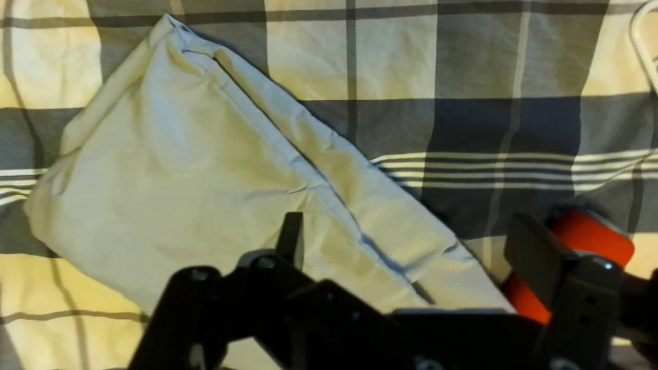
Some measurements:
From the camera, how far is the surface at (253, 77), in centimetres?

That's 35.5 cm.

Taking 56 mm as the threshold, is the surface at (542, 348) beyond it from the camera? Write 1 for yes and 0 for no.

1

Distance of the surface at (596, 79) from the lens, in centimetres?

36.8 cm.

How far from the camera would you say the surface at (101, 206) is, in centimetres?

Close to 37.1 cm.

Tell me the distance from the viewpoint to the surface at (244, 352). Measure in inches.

About 15.8 in.

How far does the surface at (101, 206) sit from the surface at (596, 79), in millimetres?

My estimate is 500 mm.

